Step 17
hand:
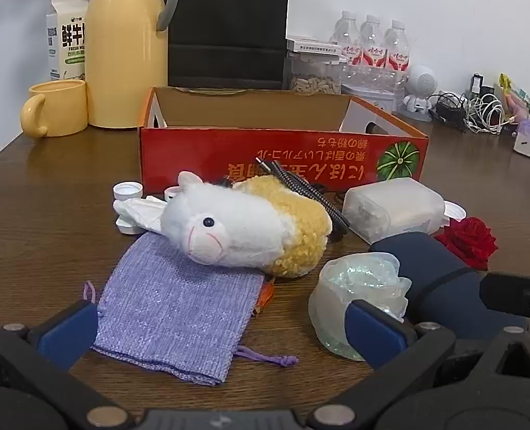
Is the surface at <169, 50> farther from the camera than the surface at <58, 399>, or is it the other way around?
the surface at <169, 50>
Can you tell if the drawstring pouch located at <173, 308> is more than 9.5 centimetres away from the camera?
yes
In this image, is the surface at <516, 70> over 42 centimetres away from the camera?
yes
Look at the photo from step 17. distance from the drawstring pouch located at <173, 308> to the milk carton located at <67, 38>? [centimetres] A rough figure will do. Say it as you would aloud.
fifty-six centimetres
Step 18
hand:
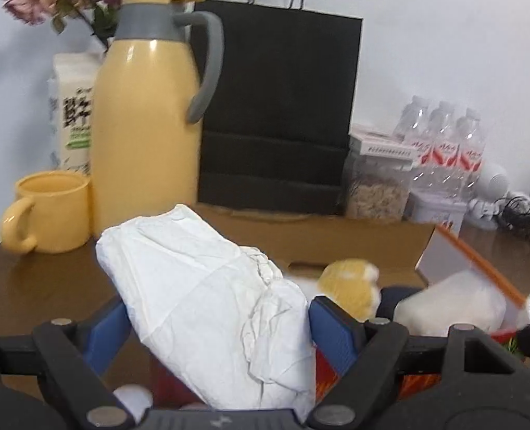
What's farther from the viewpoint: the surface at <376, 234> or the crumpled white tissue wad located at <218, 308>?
the surface at <376, 234>
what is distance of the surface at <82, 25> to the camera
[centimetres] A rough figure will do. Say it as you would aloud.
fifty-seven centimetres
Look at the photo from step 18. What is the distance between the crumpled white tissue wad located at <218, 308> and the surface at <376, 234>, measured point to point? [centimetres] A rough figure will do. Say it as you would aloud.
thirty-six centimetres
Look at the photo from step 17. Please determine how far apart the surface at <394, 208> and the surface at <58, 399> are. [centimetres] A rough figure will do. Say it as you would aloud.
thirty-one centimetres
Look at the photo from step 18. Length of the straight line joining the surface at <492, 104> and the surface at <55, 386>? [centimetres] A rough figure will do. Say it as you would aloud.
eighty-six centimetres
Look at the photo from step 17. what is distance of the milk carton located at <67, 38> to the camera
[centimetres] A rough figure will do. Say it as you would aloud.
fifty-six centimetres
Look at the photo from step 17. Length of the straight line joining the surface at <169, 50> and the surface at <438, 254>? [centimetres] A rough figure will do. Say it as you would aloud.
sixty centimetres
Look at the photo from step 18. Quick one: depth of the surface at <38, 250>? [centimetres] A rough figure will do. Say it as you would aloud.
forty-one centimetres
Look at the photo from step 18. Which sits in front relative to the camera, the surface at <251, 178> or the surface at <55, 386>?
the surface at <55, 386>
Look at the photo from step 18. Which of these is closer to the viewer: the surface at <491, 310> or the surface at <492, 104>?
the surface at <491, 310>
